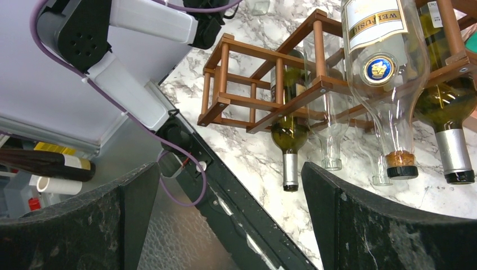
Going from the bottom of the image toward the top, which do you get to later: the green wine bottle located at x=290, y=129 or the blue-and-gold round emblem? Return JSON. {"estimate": "the blue-and-gold round emblem"}
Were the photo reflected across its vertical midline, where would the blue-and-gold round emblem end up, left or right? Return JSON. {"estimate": "left"}
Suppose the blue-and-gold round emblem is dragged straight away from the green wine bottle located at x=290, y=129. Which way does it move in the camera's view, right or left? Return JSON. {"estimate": "right"}
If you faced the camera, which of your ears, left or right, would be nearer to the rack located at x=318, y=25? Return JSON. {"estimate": "left"}
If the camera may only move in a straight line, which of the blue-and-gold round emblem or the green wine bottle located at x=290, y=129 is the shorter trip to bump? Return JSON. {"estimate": "the blue-and-gold round emblem"}
